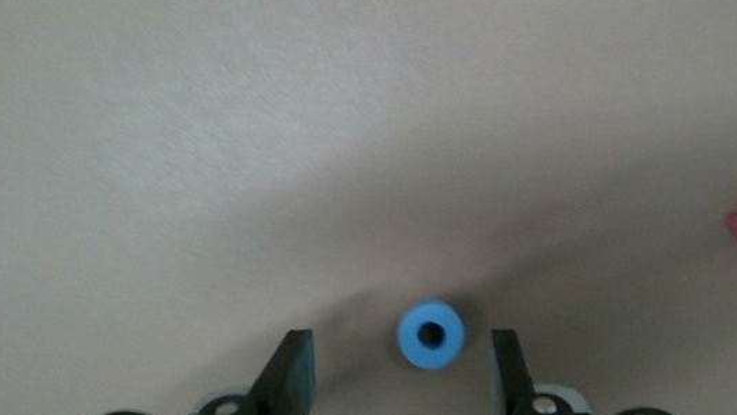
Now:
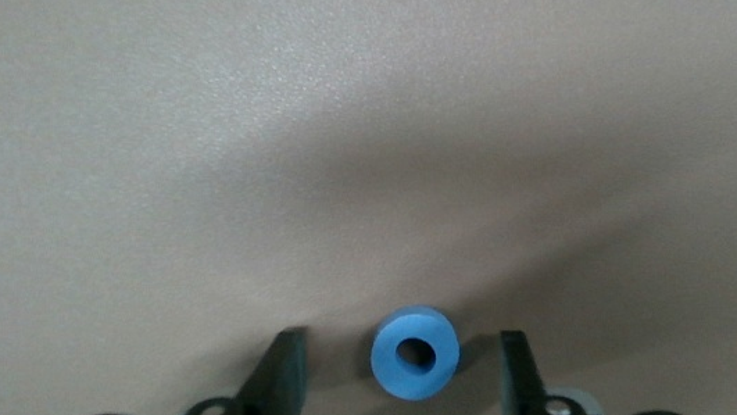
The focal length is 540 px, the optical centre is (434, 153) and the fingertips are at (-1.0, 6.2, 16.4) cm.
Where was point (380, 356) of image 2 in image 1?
[404, 335]
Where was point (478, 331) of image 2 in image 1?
[478, 317]
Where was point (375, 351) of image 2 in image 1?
[400, 331]
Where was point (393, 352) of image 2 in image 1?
[414, 332]
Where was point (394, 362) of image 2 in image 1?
[415, 340]
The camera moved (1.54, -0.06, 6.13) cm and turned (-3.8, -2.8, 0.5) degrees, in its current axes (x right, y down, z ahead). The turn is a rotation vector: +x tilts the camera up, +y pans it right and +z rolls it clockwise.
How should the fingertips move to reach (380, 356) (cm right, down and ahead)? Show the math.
Same point in image 1: (404, 335)
Lens distortion: small
Without the rotation = (404, 335) rotated by (3.8, 2.8, -0.5) degrees = (432, 296)
Shift in y = 296 - 356 = -60 px
Pixels from centre = 296 - 153 = 143 px
Depth = (focal length · move down - pixels from centre · move ahead) / shift = (540 · (-0.06) - 143 · 6.13) / (-60) = (-32.4 - 876.59) / (-60) = -908.99 / (-60) = 15.1 cm
Right of the camera = (x - centre x) · depth / focal length = (380 - 434) · 15.1 / 540 = -1.5 cm
Down from the camera = (y - centre y) · depth / focal length = (356 - 153) · 15.1 / 540 = 5.7 cm
Offset = (right, down, depth) - fingertips = (-1.5, 5.7, 15.1) - (-1.0, 6.2, 16.4) = (-0.5, -0.5, -1.3) cm
Would closing now pinch that exact spot? yes
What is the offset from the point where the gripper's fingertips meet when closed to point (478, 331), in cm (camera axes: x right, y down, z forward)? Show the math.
Same point in image 1: (478, 317)
Lens distortion: small
Without the rotation = (478, 317) rotated by (3.8, 2.8, -0.5) degrees = (505, 279)
Shift in y = 279 - 331 = -52 px
Pixels from centre = 279 - 153 = 126 px
Depth = (focal length · move down - pixels from centre · move ahead) / shift = (540 · (-0.06) - 126 · 6.13) / (-52) = (-32.4 - 772.38) / (-52) = -804.78 / (-52) = 15.5 cm
Right of the camera = (x - centre x) · depth / focal length = (478 - 434) · 15.5 / 540 = 1.3 cm
Down from the camera = (y - centre y) · depth / focal length = (331 - 153) · 15.5 / 540 = 5.1 cm
Offset = (right, down, depth) - fingertips = (1.3, 5.1, 15.5) - (-1.0, 6.2, 16.4) = (2.3, -1.1, -0.9) cm
Would closing now pinch that exact spot? maybe
